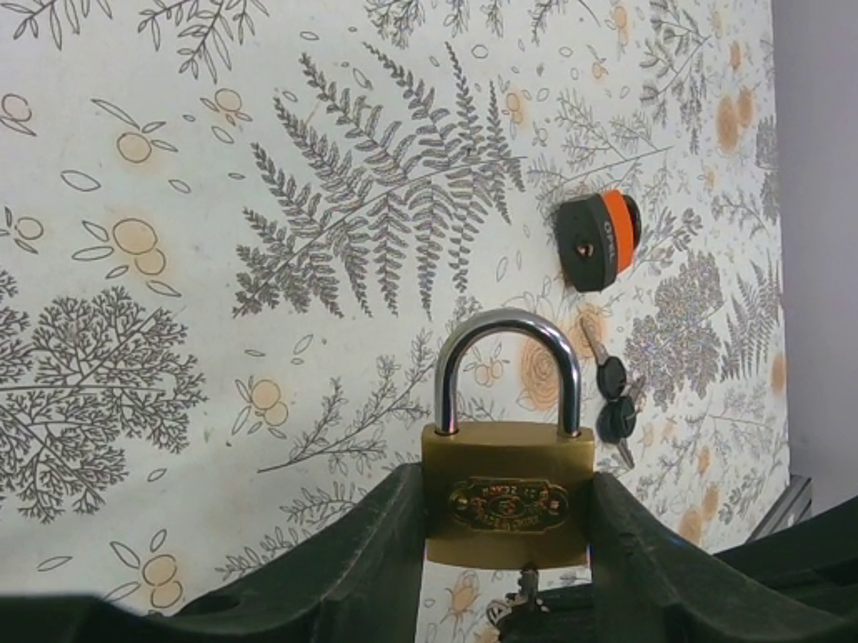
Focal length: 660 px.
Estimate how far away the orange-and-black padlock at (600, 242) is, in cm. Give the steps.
Physical size ~ 4.5 cm
Opposite edges: (590, 195), (611, 285)
Size in pixels = sqrt((611 - 590)**2 + (285 - 195)**2) = 92 px
Depth = focal length * physical size / size in pixels = 660 * 4.5 / 92 = 32.3 cm
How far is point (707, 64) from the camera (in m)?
0.450
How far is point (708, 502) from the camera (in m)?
0.505
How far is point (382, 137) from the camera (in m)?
0.242
